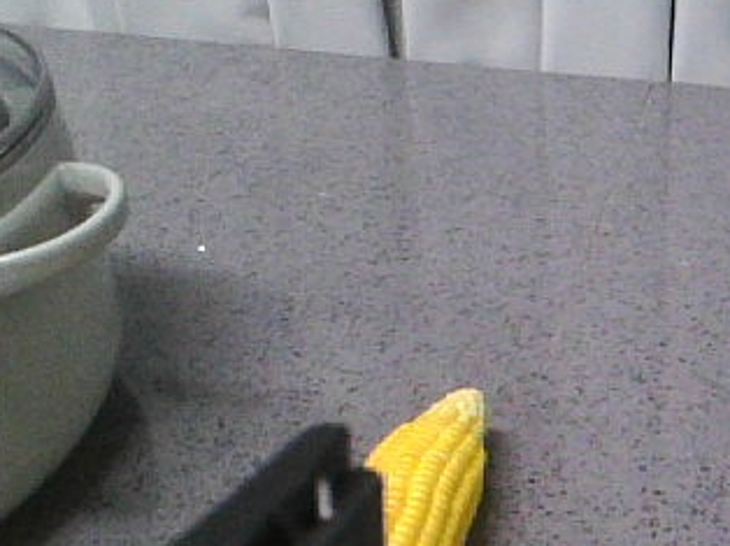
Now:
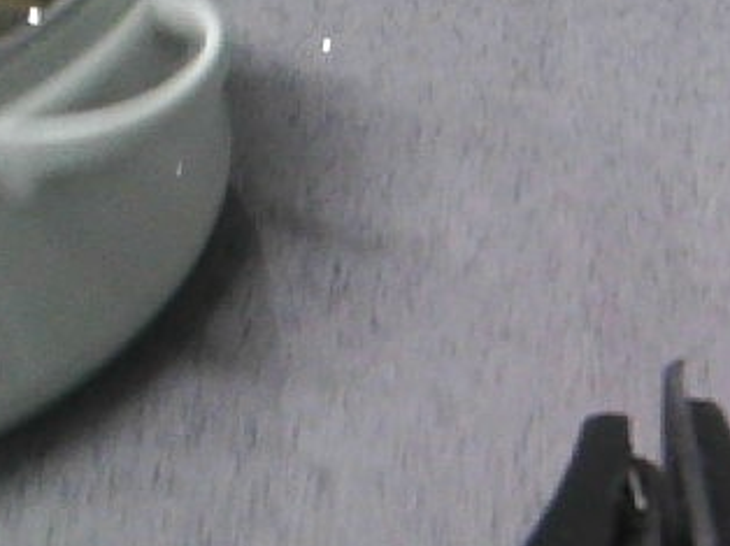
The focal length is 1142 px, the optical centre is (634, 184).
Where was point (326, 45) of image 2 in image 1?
[202, 248]
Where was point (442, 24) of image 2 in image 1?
[308, 223]
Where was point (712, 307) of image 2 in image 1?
[561, 415]
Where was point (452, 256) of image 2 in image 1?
[326, 401]
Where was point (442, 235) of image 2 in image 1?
[317, 386]
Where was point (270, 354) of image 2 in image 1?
[163, 497]
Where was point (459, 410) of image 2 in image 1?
hidden
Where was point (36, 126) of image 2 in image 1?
out of view
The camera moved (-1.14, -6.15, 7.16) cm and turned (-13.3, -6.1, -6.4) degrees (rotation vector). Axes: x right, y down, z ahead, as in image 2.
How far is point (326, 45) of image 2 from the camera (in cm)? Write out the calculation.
Match in image 1: (202, 248)
Lens distortion: small
With the camera's turn undone = (202, 248) rotated by (13.3, 6.1, 6.4) degrees = (340, -58)
Shift in y = -58 - 45 = -103 px
Pixels from centre = -58 - 184 = -242 px
Depth = (focal length · move down - pixels from centre · move ahead) / shift = (1142 · (-6.15) - (-242) · 7.16) / (-103) = (-7023.3 - (-1732.72)) / (-103) = -5290.58 / (-103) = 51.4 cm
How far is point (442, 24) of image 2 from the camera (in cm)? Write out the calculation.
Match in image 1: (308, 223)
Lens distortion: small
With the camera's turn undone = (308, 223) rotated by (13.3, 6.1, 6.4) degrees = (443, -73)
Shift in y = -73 - 24 = -97 px
Pixels from centre = -73 - 184 = -257 px
Depth = (focal length · move down - pixels from centre · move ahead) / shift = (1142 · (-6.15) - (-257) · 7.16) / (-97) = (-7023.3 - (-1840.12)) / (-97) = -5183.18 / (-97) = 53.4 cm
